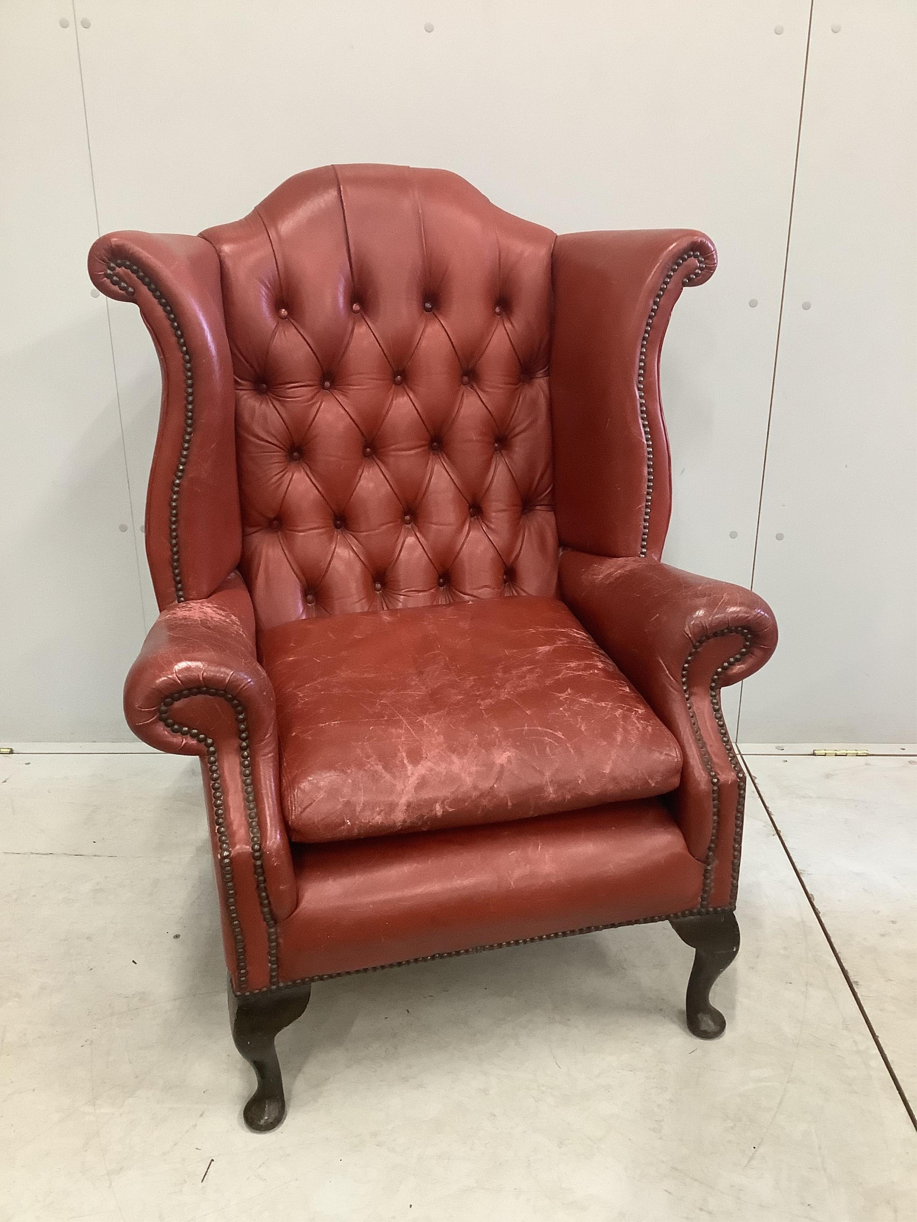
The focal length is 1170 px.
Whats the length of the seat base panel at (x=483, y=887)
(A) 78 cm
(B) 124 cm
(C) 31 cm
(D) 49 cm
(D)
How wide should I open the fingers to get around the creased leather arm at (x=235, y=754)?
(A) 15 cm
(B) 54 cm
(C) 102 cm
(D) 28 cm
(A)
